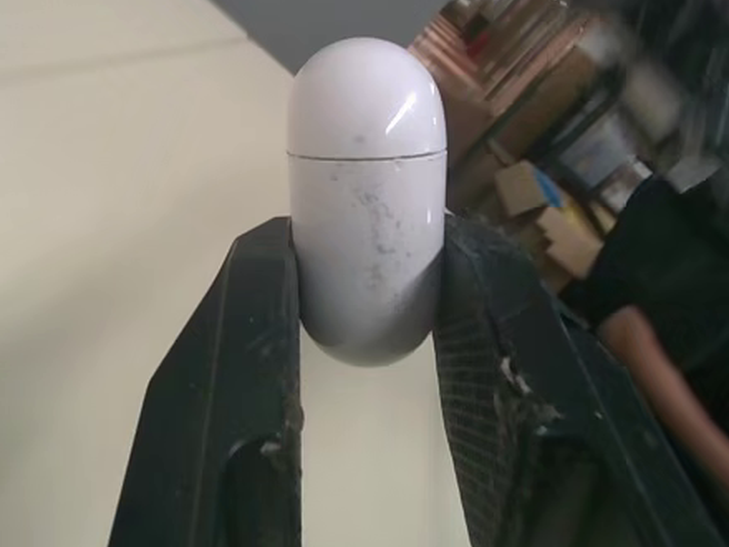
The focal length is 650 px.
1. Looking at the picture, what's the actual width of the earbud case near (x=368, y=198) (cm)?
2.0 centimetres
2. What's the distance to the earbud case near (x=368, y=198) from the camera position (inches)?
3.1 inches
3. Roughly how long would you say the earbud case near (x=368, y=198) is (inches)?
1.6 inches
